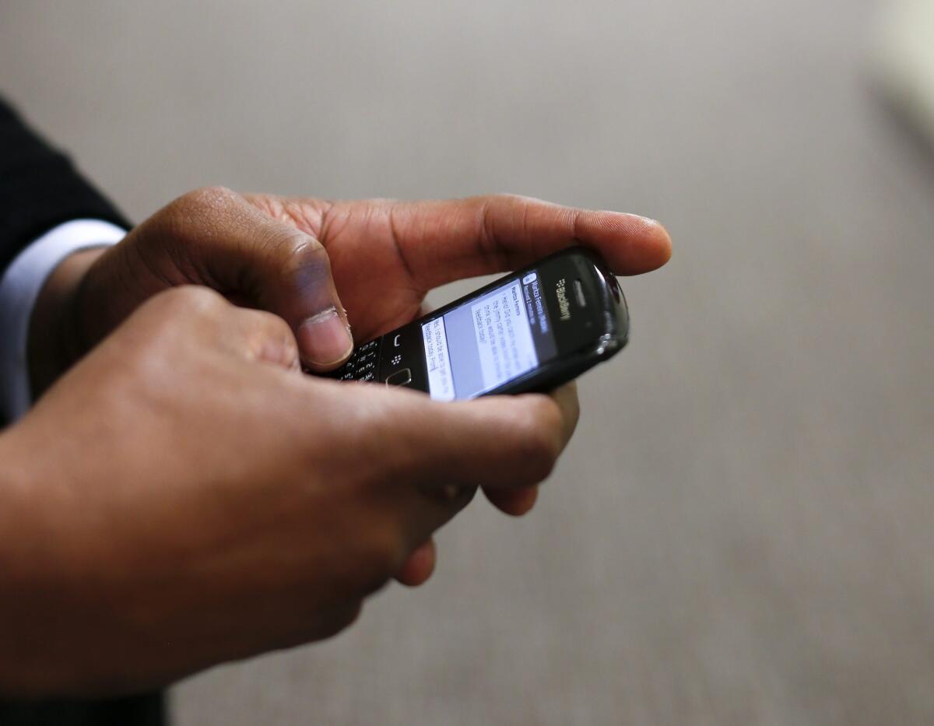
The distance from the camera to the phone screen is 28 centimetres.
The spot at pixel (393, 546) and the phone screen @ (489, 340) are 7 centimetres apart.
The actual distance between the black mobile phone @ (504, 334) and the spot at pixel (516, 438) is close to 5 centimetres.
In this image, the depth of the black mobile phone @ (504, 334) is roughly 28 centimetres.
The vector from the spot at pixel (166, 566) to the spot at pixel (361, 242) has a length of 15 centimetres.
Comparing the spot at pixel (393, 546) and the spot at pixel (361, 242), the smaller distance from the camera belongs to the spot at pixel (393, 546).
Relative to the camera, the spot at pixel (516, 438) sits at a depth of 24 centimetres.
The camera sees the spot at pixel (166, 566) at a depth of 21 centimetres.
